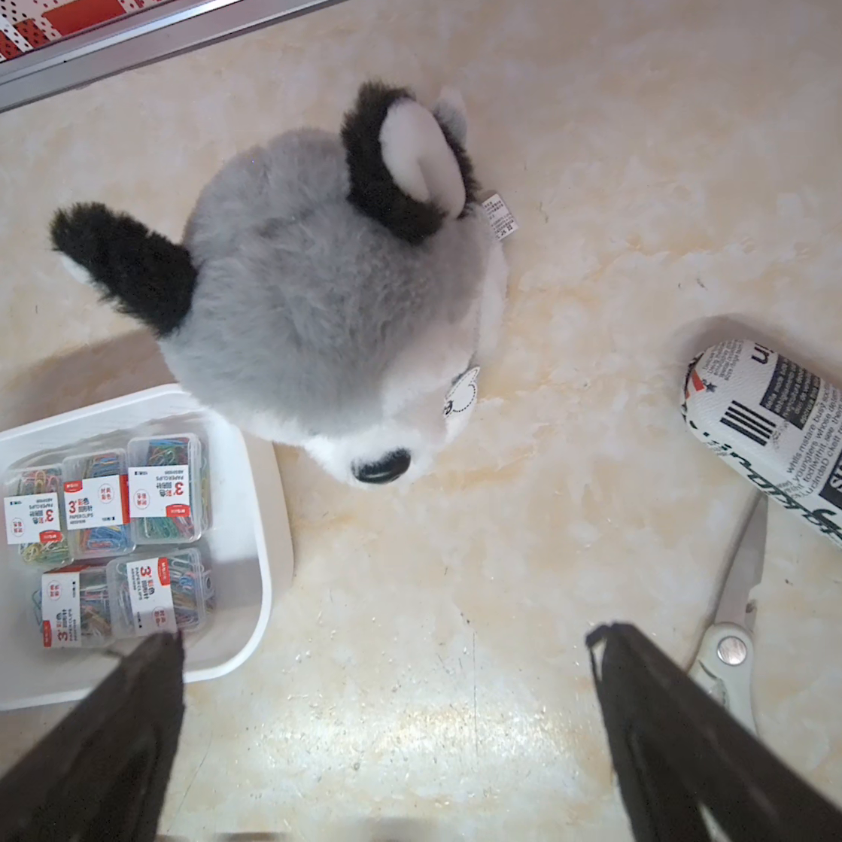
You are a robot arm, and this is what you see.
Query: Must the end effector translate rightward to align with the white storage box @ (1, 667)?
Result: No
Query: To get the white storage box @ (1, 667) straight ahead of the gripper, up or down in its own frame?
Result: down
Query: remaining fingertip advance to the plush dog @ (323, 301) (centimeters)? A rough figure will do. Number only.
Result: 7
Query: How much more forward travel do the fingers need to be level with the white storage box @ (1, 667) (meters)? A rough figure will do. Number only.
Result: 0.16
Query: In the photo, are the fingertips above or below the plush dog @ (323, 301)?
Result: Below
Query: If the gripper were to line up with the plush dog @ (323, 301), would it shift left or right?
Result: left
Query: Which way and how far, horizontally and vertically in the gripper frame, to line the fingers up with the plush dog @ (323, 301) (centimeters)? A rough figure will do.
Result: left: 2, up: 5
